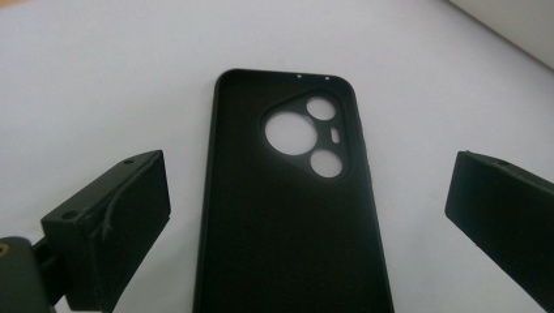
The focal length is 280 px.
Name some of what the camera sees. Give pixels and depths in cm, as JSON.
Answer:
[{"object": "black phone case", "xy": [288, 202], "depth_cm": 13.6}]

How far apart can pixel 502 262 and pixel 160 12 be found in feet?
0.72

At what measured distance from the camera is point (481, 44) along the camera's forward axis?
0.727 feet

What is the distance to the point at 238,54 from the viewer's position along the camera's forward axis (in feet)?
0.59

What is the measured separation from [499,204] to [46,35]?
232 millimetres

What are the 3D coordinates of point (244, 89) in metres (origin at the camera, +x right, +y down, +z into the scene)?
(-0.019, -0.039, 0.164)

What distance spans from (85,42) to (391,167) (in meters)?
0.19

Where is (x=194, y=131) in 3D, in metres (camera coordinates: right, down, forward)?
(-0.044, -0.014, 0.150)

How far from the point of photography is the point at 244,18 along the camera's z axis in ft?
0.65

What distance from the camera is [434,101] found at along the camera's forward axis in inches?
7.31

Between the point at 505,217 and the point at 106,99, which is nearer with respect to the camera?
the point at 505,217

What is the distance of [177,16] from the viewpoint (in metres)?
0.19

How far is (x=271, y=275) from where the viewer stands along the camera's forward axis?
120 millimetres

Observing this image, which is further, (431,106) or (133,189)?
(431,106)

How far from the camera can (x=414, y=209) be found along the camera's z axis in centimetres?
14.6

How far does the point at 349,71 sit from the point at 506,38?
5.66 inches

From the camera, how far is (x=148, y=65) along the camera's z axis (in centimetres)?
16.6

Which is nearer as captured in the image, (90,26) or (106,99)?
(106,99)
